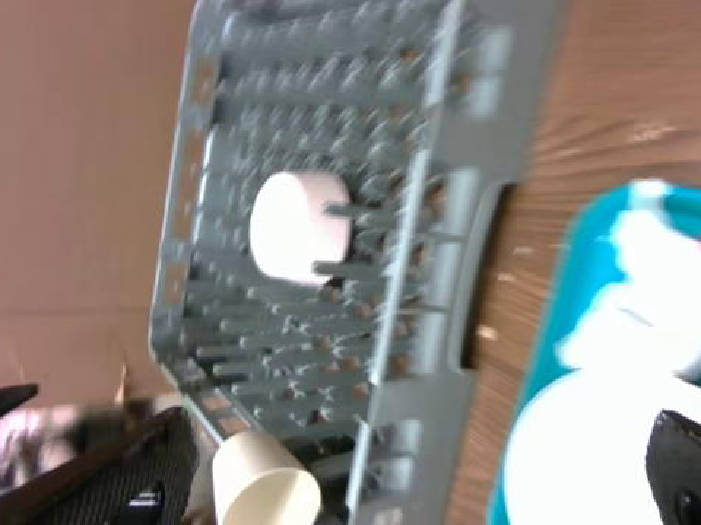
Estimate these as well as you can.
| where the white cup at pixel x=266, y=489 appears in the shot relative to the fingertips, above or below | Below. |
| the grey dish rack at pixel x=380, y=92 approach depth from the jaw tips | 43.0 cm. |
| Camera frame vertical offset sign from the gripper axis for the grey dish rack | Up. |
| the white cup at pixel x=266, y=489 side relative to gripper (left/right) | Left. |
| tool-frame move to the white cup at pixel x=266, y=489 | 12.0 cm to the left, 24.2 cm down, 18.6 cm forward. |
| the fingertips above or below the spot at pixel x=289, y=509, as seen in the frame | Above. |
